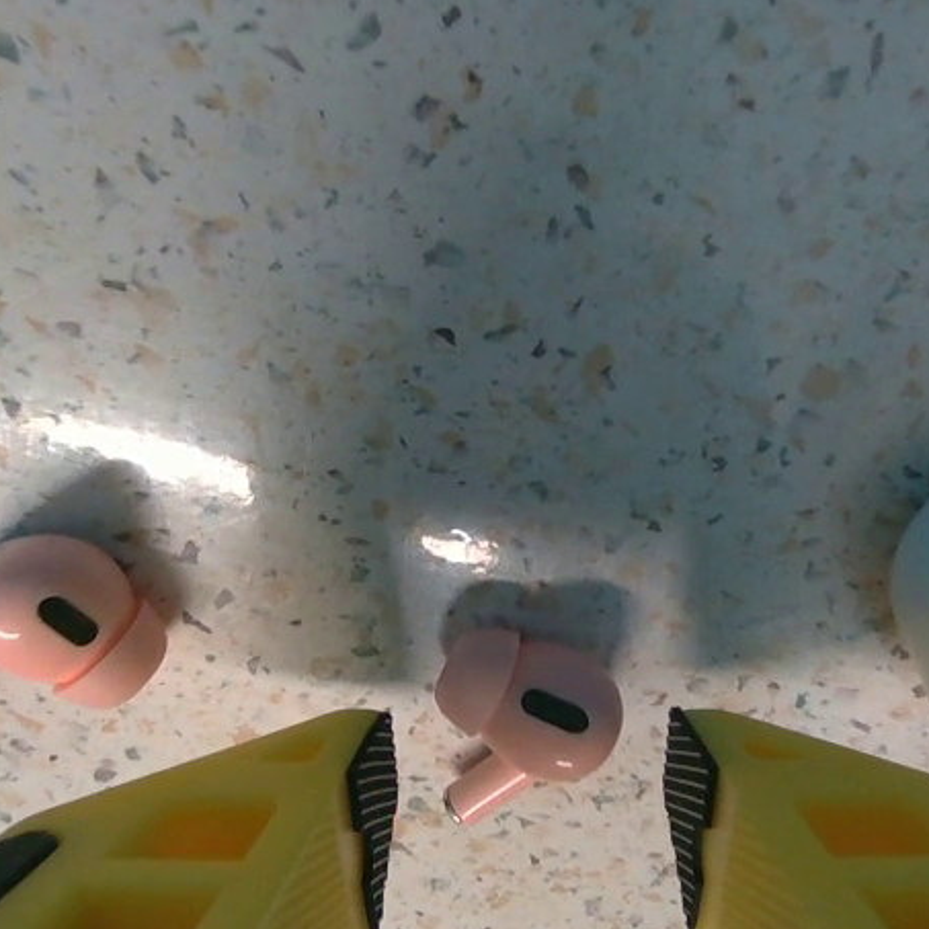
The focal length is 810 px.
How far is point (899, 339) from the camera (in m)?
0.084
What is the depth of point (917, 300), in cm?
8.2
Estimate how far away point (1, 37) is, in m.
0.070
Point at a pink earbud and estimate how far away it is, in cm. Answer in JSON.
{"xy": [48, 608], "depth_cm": 8.0}
